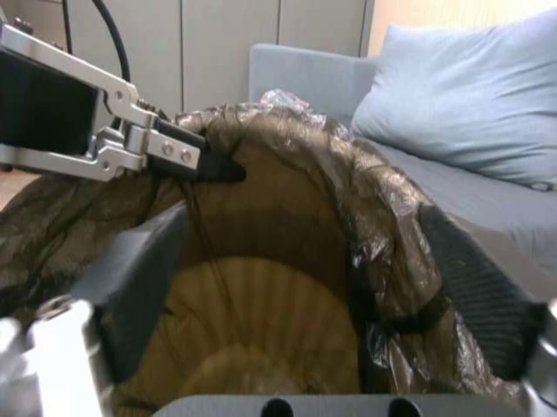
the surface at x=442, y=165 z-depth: 87.5 centimetres
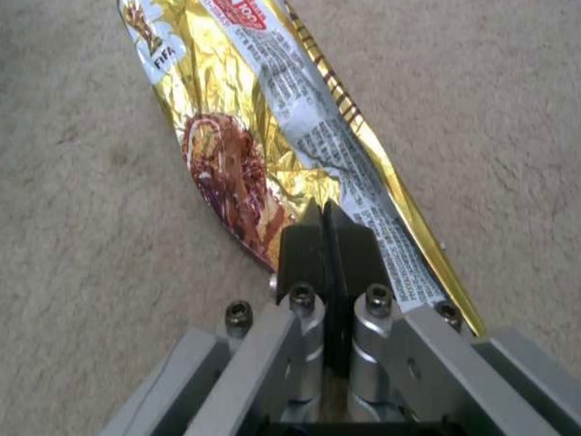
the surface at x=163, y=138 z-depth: 14.8 centimetres
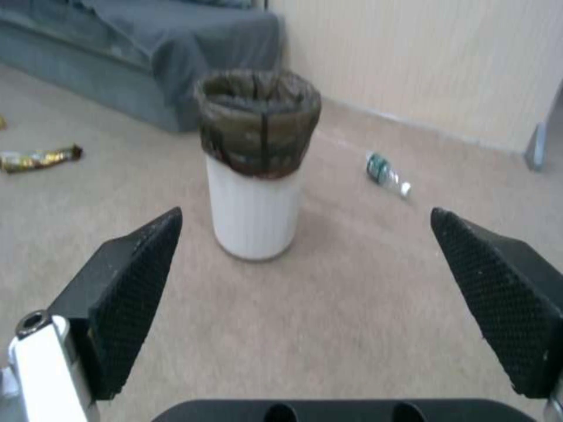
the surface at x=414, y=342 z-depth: 53.7 centimetres
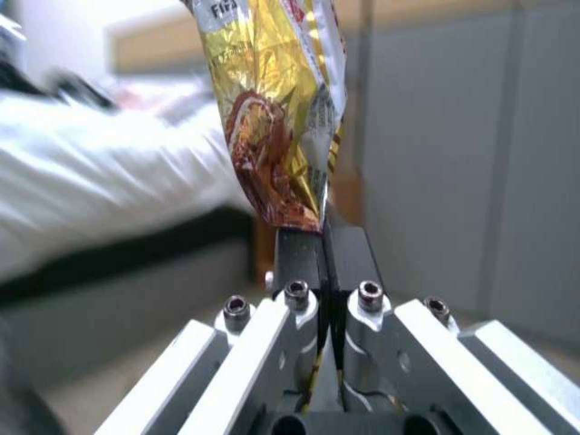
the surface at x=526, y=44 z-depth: 87.9 centimetres
